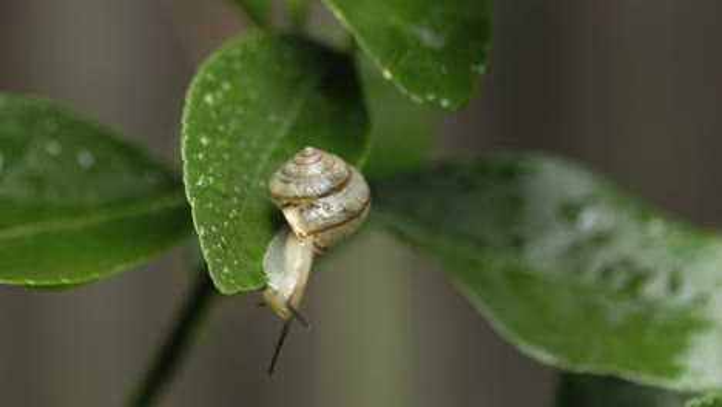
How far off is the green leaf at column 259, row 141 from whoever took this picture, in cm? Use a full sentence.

The green leaf at column 259, row 141 sits 21.7 centimetres from the camera.

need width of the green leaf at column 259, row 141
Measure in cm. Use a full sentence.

The width across the green leaf at column 259, row 141 works out to 2.3 centimetres.

